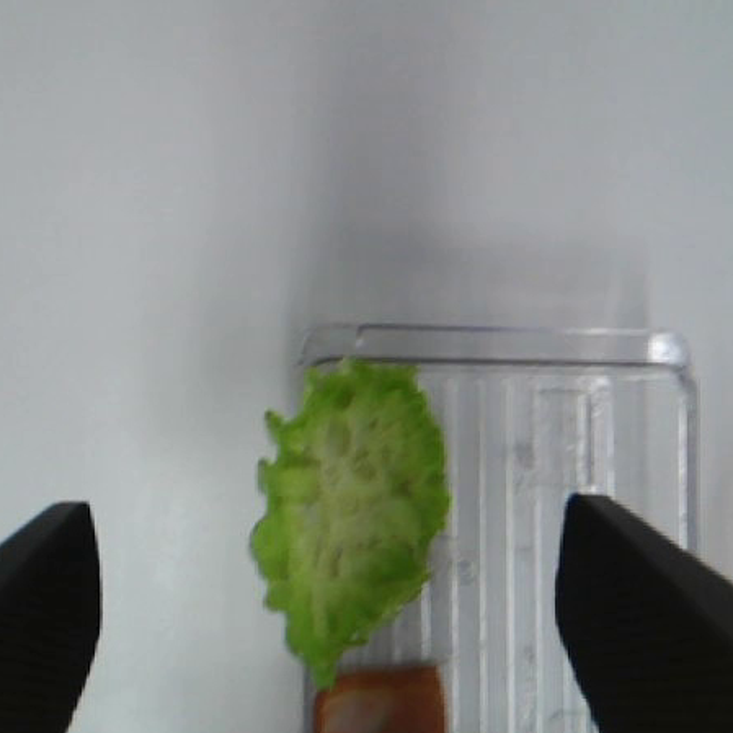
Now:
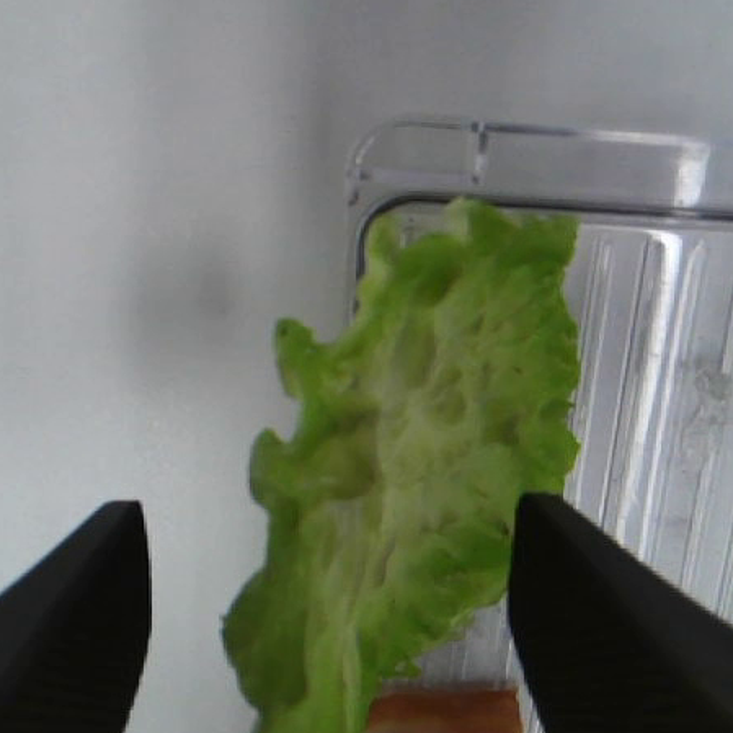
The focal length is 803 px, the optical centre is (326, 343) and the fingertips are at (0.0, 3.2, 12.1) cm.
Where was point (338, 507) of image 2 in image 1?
[303, 508]
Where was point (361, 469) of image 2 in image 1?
[314, 490]
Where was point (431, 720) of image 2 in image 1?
[382, 689]
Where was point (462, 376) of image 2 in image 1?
[371, 453]
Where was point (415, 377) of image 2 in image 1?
[341, 450]
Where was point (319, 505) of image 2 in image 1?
[293, 503]
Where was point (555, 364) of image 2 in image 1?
[431, 452]
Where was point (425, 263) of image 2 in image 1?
[335, 386]
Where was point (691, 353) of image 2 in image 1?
[511, 444]
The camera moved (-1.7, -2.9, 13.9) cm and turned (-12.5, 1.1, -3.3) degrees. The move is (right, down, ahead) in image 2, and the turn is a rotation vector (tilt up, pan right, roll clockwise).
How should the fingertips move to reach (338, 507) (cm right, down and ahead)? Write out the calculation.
Match in image 1: (303, 508)
Lens distortion: small
With the camera's turn undone = (303, 508) rotated by (12.5, -1.1, 3.3) degrees = (284, 329)
Disparity in y = 329 - 507 = -178 px
Pixels from centre = 329 - 343 = -14 px
Depth = (focal length * move down - pixels from centre * move ahead) / disparity = (803 * (-2.9) - (-14) * 13.9) / (-178) = (-2328.7 - (-194.6)) / (-178) = -2134.1 / (-178) = 12.0 cm
Right of the camera = (x - centre x) * depth / focal length = (338 - 326) * 12.0 / 803 = 0.2 cm
Down from the camera = (y - centre y) * depth / focal length = (507 - 343) * 12.0 / 803 = 2.5 cm
From the fingertips = (right, down, depth) - fingertips = (0.2, 2.5, 12.0) - (0.0, 3.2, 12.1) = (0.2, -0.7, -0.1) cm
Between the fingers? yes
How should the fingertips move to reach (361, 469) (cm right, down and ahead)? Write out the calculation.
Match in image 1: (314, 490)
Lens distortion: small
With the camera's turn undone = (314, 490) rotated by (12.5, -1.1, 3.3) degrees = (296, 312)
Disparity in y = 312 - 469 = -157 px
Pixels from centre = 312 - 343 = -31 px
Depth = (focal length * move down - pixels from centre * move ahead) / disparity = (803 * (-2.9) - (-31) * 13.9) / (-157) = (-2328.7 - (-430.9)) / (-157) = -1897.8 / (-157) = 12.1 cm
Right of the camera = (x - centre x) * depth / focal length = (361 - 326) * 12.1 / 803 = 0.5 cm
Down from the camera = (y - centre y) * depth / focal length = (469 - 343) * 12.1 / 803 = 1.9 cm
From the fingertips = (right, down, depth) - fingertips = (0.5, 1.9, 12.1) - (0.0, 3.2, 12.1) = (0.5, -1.3, 0.0) cm
Between the fingers? maybe
